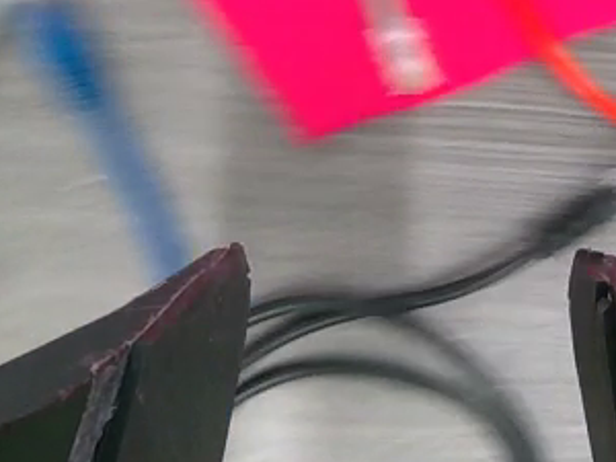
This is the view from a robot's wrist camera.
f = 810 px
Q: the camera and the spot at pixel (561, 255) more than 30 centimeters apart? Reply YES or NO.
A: NO
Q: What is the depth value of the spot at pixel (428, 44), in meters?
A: 0.238 meters
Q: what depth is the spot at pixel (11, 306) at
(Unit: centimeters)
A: 25.6 centimeters
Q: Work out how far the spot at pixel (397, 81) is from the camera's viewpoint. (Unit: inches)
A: 9.4 inches
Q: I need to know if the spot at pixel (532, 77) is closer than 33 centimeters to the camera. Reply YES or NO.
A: YES
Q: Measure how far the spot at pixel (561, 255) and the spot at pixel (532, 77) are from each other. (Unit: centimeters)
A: 5.8 centimeters
